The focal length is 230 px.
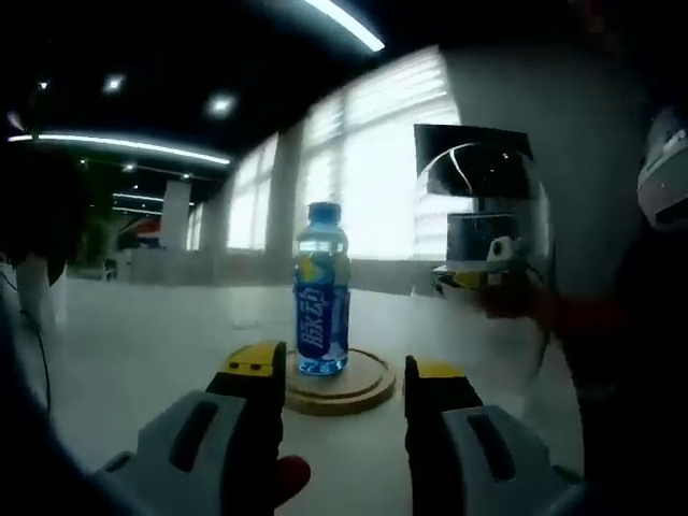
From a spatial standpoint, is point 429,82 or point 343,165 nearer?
point 429,82

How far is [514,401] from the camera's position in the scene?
16.7 centimetres

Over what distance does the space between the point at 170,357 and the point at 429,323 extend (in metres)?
0.58

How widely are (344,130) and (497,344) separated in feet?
6.70

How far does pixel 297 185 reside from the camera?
7.536 ft

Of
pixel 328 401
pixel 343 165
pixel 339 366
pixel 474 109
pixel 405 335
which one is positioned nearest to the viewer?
pixel 328 401

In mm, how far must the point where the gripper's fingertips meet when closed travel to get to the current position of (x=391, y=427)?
134

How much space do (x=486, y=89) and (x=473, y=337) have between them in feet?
5.09

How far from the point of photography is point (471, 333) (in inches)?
17.29

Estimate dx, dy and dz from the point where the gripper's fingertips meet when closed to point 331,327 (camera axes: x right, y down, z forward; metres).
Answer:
(-0.019, 0.035, 0.124)

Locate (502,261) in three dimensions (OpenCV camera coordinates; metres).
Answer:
(0.280, 0.017, 0.350)

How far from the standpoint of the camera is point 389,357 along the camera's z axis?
354 millimetres

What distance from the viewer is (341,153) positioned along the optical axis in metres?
1.91

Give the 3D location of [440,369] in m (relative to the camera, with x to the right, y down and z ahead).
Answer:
(0.042, 0.054, 0.089)

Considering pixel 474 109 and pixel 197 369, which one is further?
pixel 474 109

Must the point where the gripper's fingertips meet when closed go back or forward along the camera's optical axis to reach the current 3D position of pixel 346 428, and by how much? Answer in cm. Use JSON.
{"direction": "forward", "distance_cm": 4.5}

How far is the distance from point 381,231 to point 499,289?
132.8cm

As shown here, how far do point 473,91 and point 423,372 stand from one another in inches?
68.00

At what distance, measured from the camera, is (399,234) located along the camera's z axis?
1532 millimetres

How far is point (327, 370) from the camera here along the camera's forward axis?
9.82 inches

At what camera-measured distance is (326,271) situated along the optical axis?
0.25 m

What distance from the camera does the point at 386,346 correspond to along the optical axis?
0.41m

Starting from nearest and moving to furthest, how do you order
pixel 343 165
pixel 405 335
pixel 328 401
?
pixel 328 401 → pixel 405 335 → pixel 343 165

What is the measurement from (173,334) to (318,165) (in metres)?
2.03

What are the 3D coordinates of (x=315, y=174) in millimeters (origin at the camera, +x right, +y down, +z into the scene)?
(-341, -758, 2115)

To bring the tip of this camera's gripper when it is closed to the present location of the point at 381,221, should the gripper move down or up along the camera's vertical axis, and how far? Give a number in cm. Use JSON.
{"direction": "up", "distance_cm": 27.0}

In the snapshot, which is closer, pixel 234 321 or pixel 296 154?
pixel 234 321
